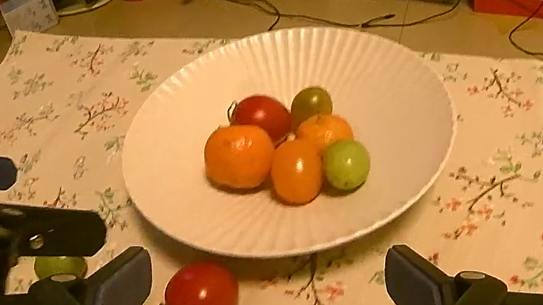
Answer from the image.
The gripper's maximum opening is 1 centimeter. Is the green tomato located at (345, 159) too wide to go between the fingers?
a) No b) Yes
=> b) Yes
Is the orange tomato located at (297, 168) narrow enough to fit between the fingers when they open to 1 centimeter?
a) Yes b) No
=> b) No
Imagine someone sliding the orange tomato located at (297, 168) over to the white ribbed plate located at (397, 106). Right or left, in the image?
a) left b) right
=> b) right
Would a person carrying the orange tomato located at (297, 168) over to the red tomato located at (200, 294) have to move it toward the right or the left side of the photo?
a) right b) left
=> b) left
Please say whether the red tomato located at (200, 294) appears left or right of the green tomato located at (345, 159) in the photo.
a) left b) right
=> a) left
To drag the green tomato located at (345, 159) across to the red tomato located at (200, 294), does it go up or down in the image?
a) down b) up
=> a) down
